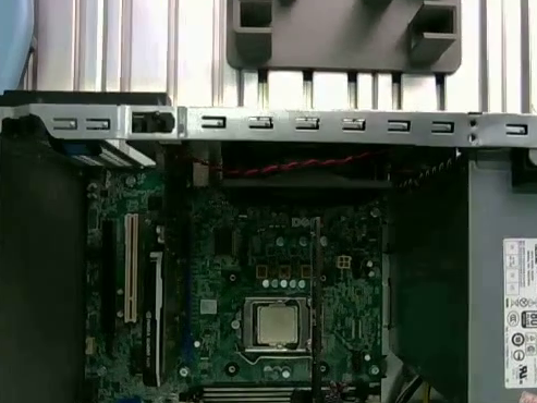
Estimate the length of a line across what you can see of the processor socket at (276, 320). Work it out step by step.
Actual span ≈ 4.6 cm
Edges: (276, 297), (276, 353)
Span in pixels = 353 − 297 = 56 px
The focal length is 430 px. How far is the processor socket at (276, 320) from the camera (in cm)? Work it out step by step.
Distance = focal length × actual span ÷ span in pixels = 430 × 4.6 ÷ 56 = 35.3 cm
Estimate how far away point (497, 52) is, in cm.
38.6
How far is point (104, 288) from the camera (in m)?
0.346
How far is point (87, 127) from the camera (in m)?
0.199
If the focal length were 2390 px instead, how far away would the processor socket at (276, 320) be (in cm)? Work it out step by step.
Distance = focal length × actual span ÷ span in pixels = 2390 × 4.6 ÷ 56 = 196.3 cm
